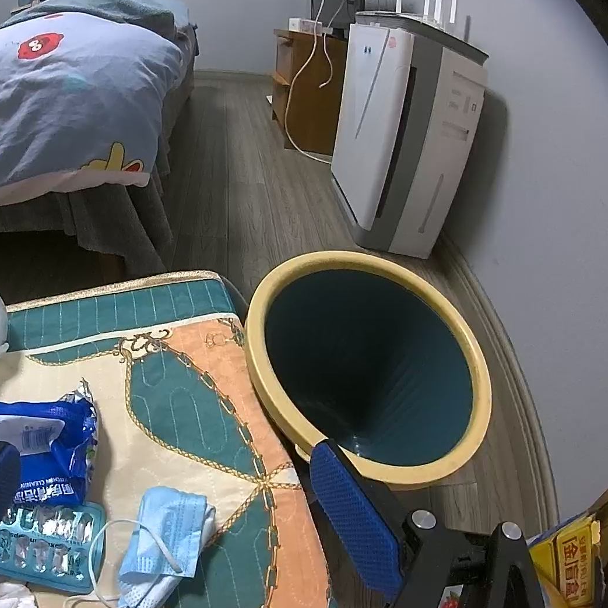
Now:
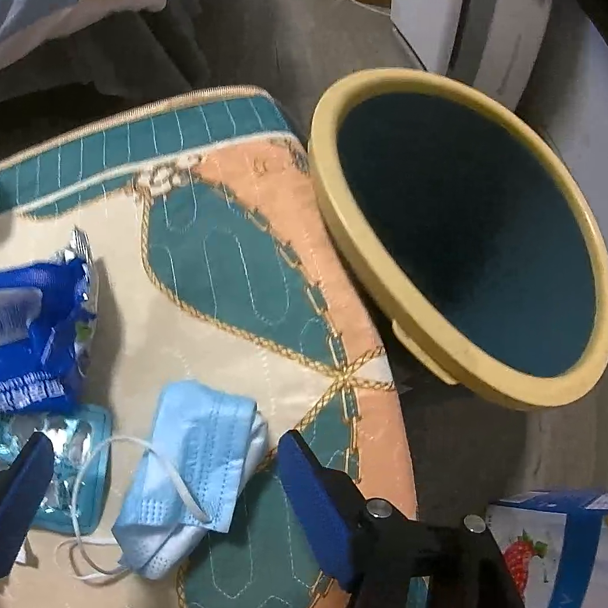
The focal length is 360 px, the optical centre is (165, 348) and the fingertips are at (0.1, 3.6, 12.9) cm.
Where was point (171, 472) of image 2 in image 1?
[156, 538]
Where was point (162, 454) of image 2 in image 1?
[150, 528]
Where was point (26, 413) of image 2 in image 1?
[45, 505]
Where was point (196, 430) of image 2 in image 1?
[170, 514]
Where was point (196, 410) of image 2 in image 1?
[170, 501]
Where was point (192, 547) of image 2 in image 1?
[168, 593]
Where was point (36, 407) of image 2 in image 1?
[53, 501]
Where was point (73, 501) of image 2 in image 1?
[78, 568]
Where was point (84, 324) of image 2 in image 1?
[91, 448]
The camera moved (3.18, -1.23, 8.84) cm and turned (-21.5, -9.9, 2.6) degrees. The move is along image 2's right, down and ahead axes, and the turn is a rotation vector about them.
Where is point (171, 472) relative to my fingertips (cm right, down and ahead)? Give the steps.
Match in image 1: (156, 538)
Lens distortion: too large to triangulate
Depth by eye ≈ 13.2 cm
Right of the camera ≈ 0.2 cm
Down from the camera ≈ 4.8 cm
Offset = (right, down, depth) - fingertips = (0.2, 4.8, 13.2) - (0.1, 3.6, 12.9) = (0.1, 1.2, 0.3) cm
Between the fingers? maybe
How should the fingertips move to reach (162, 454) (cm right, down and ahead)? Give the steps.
Match in image 1: (150, 528)
Lens distortion: too large to triangulate
Depth by eye ≈ 13.7 cm
Right of the camera ≈ -0.1 cm
Down from the camera ≈ 4.2 cm
Offset = (right, down, depth) - fingertips = (-0.1, 4.2, 13.7) - (0.1, 3.6, 12.9) = (-0.2, 0.6, 0.8) cm
Between the fingers? maybe
